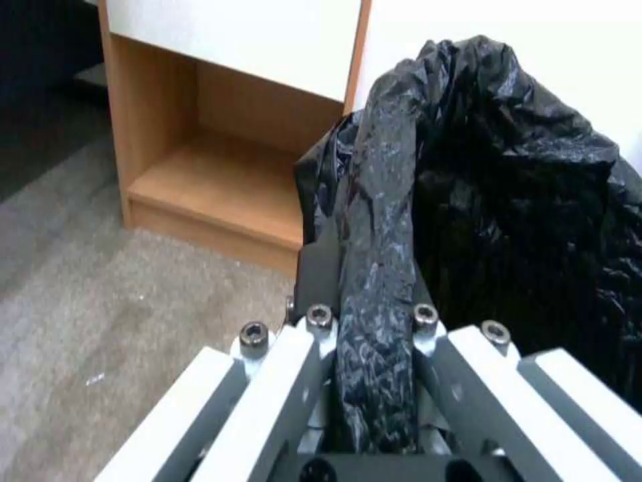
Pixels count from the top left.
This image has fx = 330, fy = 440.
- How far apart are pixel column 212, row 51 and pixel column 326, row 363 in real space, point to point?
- ~48.2 centimeters
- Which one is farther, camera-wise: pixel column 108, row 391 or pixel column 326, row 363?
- Pixel column 108, row 391
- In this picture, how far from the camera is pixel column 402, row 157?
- ~12.6 centimeters
